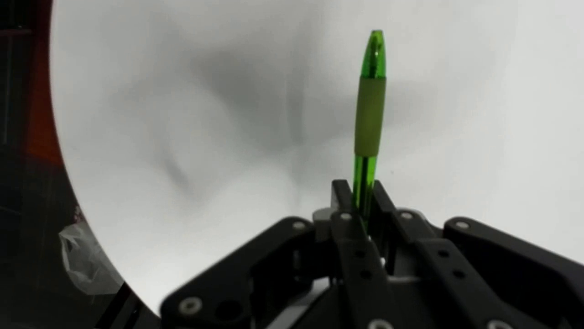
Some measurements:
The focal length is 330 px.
**How far away does pixel column 67, row 195 sit from the point where this was shot (inches)? Just the number.**
45.1

**Is distance camera to pixel column 320, row 48 smaller than 20 in? Answer yes or no.**
yes

**How much farther than pixel column 359, row 283 is pixel column 168, row 251 from the camera (inches)? Just the number.**
8.5

**Estimate the camera's range to pixel column 563, row 92. Measure in inches. Just the number.**
9.5

**What's the depth of pixel column 386, row 124 in this frame (inches)? Just the number.**
9.9

